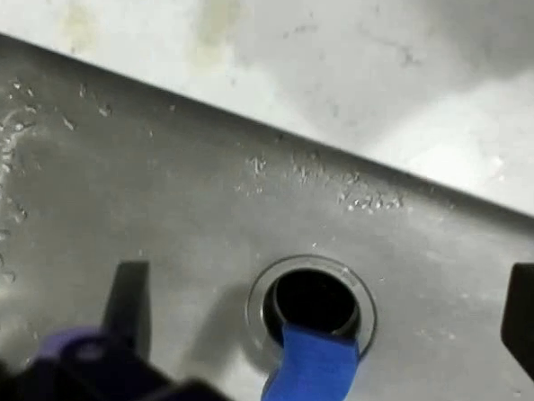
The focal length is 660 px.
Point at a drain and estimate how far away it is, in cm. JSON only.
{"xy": [310, 292], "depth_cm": 59.2}
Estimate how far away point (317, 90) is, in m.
0.304
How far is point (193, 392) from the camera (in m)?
0.097
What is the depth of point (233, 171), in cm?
57.3
